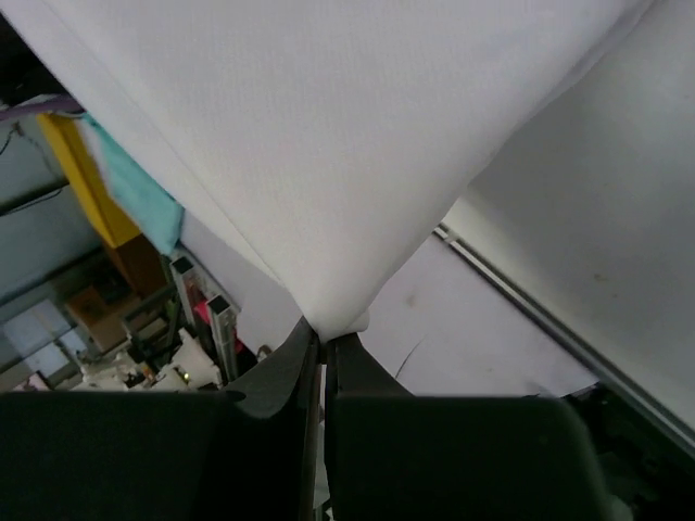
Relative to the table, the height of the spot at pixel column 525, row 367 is 0.0 cm.
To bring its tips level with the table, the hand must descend 13.4 cm.
